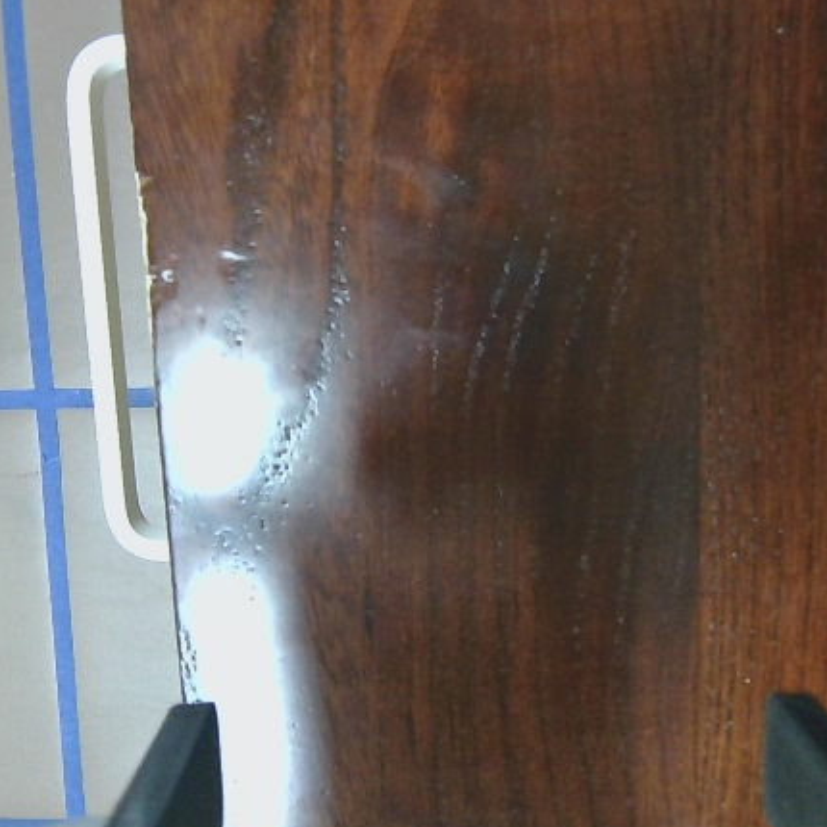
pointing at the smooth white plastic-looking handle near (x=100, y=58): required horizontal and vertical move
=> Approximately 110 mm to the left and 148 mm up.
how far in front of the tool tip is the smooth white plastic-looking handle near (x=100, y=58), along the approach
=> The smooth white plastic-looking handle near (x=100, y=58) is 130 mm ahead.
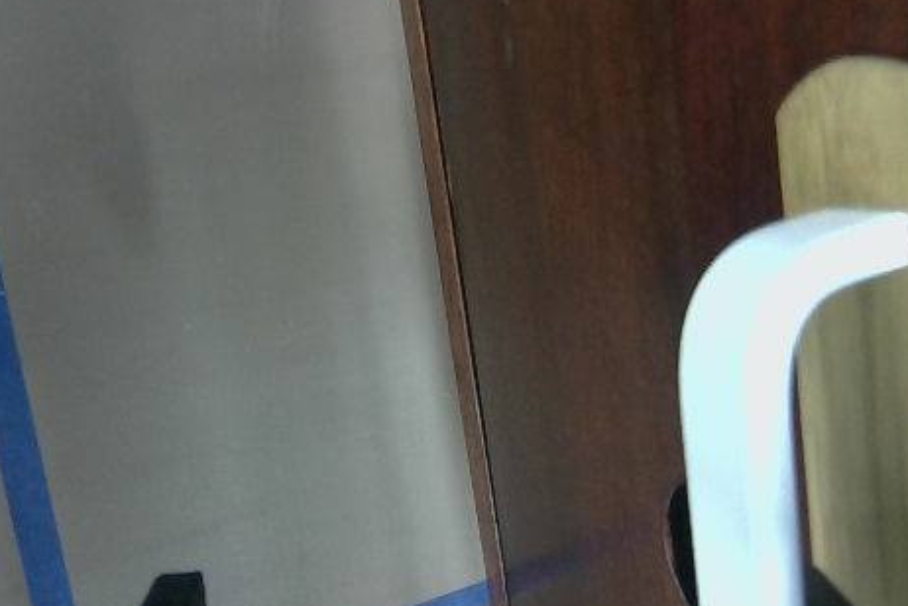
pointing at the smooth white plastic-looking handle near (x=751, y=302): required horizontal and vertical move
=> Approximately 32 mm to the right and 57 mm up.
